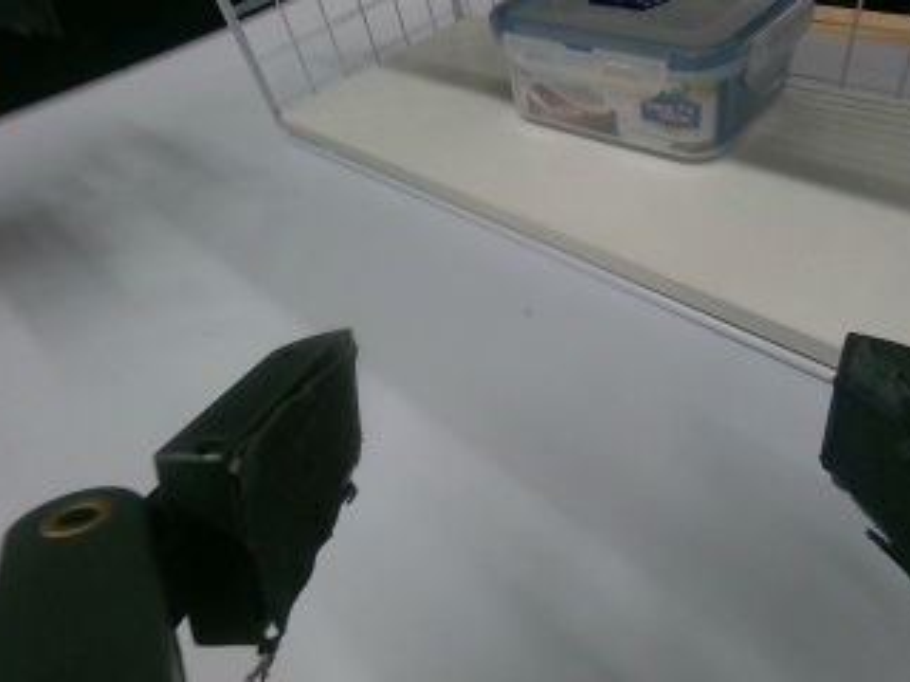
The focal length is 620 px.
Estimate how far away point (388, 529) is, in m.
0.181
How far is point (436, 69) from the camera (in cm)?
37.3
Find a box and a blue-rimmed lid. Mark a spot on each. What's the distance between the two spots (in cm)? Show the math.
Box: at (646, 75), depth ≈ 23.9 cm
Blue-rimmed lid: at (692, 35), depth ≈ 23.1 cm
Gap in the image plane ≈ 1.9 cm
Depth gap = 23.9 − 23.1 = 0.8 cm
Straight-line distance = √(gap in the image plane² + depth gap²) = √(1.9² + 0.8²) = 2.1 cm
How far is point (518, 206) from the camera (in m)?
0.263
